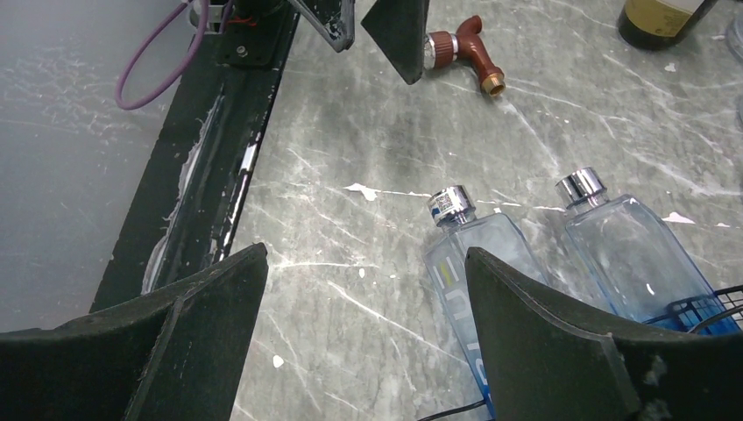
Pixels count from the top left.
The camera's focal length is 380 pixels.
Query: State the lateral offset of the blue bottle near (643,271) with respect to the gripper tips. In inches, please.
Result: Right: 7.6 in.
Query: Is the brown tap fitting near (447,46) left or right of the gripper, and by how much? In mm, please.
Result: Right: 78 mm.
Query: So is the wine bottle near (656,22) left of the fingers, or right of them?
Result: Right.
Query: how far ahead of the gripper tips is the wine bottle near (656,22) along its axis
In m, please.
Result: 0.316 m.
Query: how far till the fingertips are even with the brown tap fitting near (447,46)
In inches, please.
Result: 12.4 in.
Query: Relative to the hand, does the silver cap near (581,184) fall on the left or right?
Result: Right.
